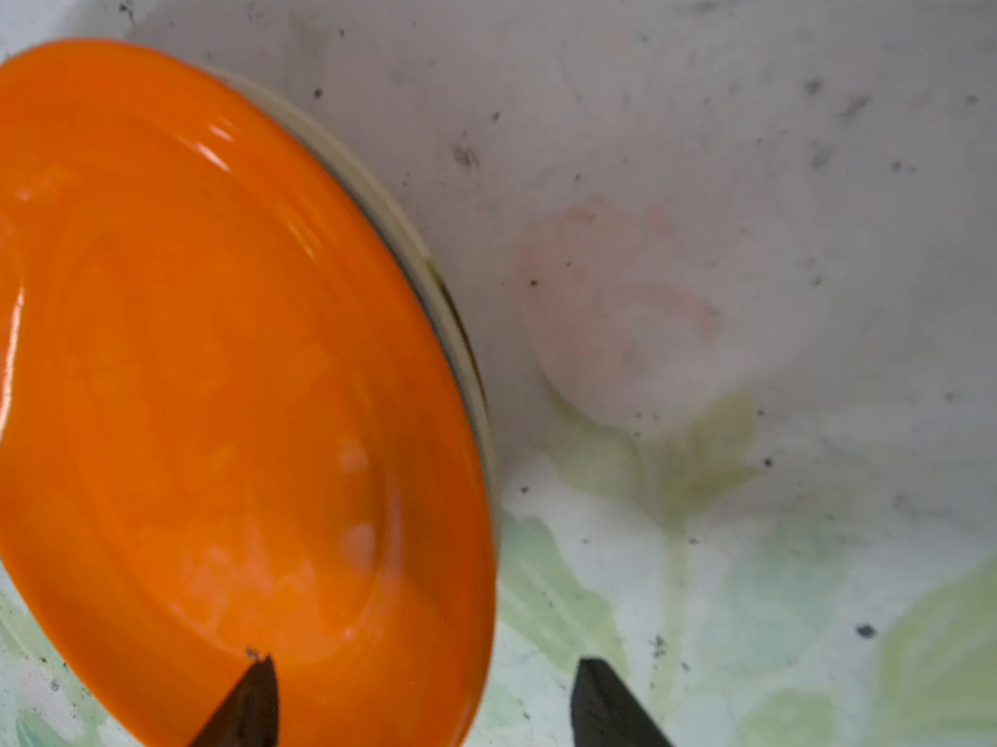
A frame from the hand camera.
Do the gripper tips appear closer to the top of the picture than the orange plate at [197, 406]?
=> no
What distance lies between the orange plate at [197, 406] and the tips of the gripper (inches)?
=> 3.1 inches
